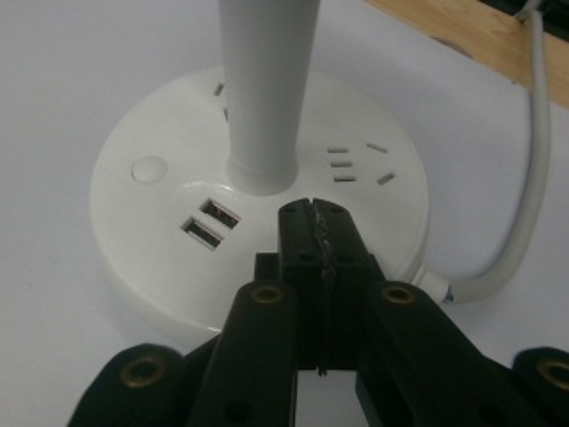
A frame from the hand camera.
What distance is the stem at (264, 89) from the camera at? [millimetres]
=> It's roughly 95 millimetres from the lens.
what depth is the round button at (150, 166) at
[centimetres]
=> Maybe 13.1 centimetres.
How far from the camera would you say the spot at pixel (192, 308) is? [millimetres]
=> 106 millimetres from the camera.
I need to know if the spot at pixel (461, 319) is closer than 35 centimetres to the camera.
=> yep
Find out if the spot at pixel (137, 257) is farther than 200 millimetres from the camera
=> nope
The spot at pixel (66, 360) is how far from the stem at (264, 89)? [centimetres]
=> Estimated: 10.7 centimetres.
